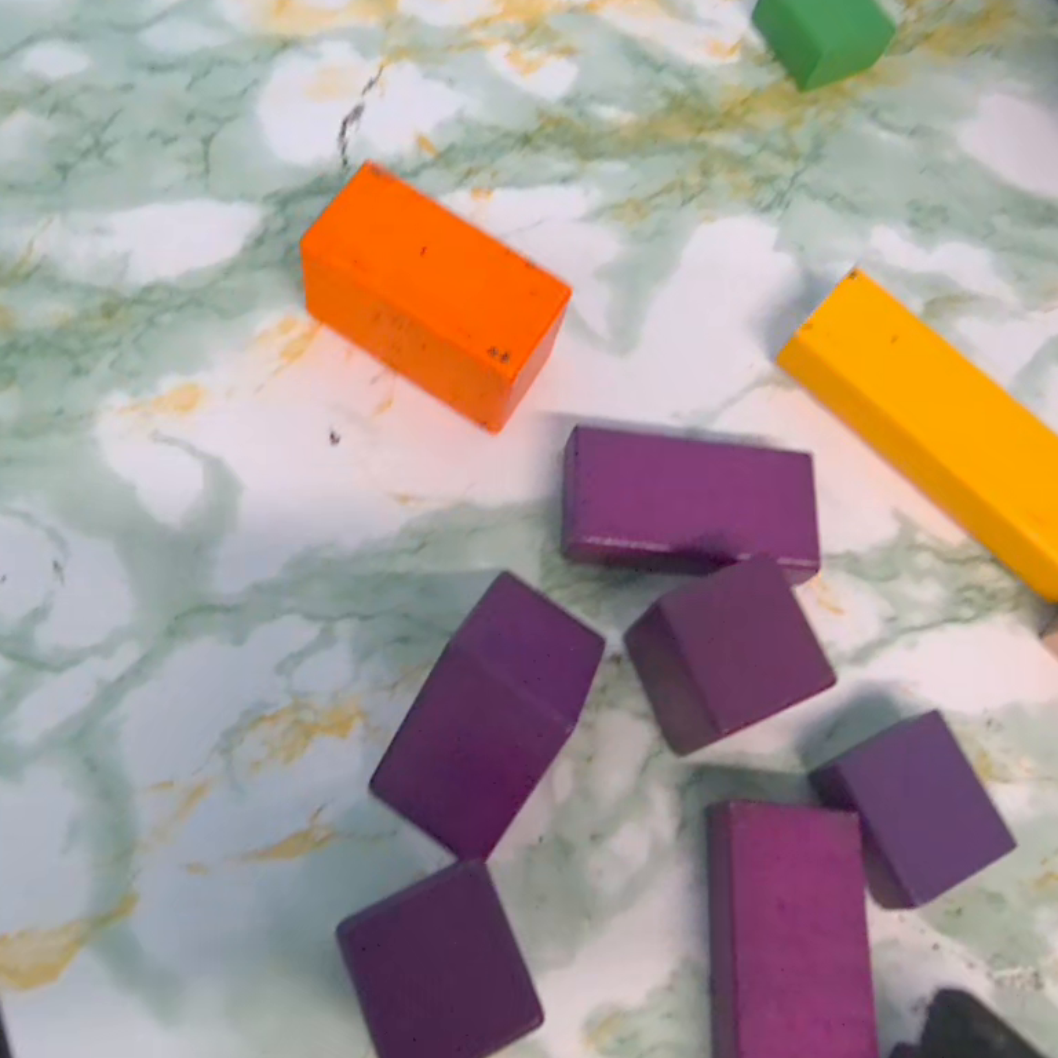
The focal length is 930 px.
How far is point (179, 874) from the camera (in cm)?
19.3
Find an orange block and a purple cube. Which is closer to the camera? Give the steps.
Orange block: at (422, 287), depth ≈ 21.5 cm
Purple cube: at (725, 649), depth ≈ 19.3 cm
Compare the depths: 19.3 < 21.5
Closer: purple cube
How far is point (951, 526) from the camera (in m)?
0.241
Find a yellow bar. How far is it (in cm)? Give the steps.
Pixel: (927, 408)
Opposite edges: (917, 487), (1003, 390)
Size in pixels = √((1003 - 917)² + (487 - 390)²) = 130 px
True size ≈ 3.2 cm
Distance = focal length · true size / size in pixels = 930 · 3.2 / 130 = 22.9 cm
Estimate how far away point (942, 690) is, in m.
0.225
